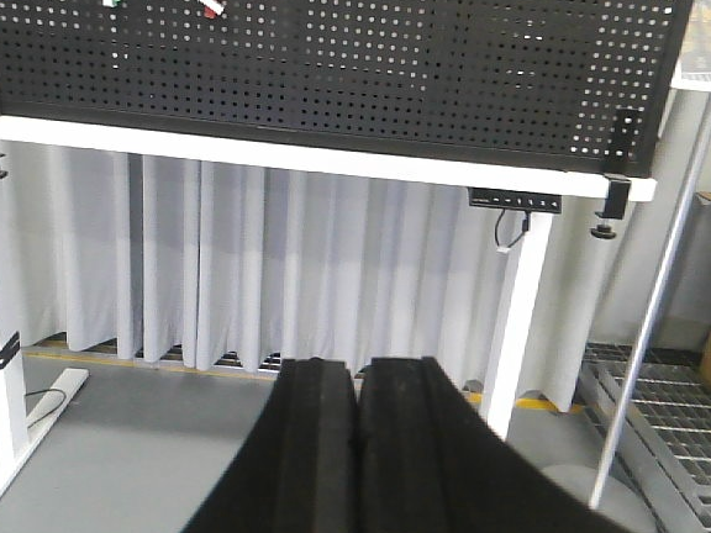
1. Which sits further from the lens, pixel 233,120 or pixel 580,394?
Pixel 580,394
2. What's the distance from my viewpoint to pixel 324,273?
1.73 meters
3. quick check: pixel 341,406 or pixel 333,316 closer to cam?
Pixel 341,406
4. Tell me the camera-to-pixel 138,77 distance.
0.82 meters
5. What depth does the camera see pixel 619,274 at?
1.85 meters
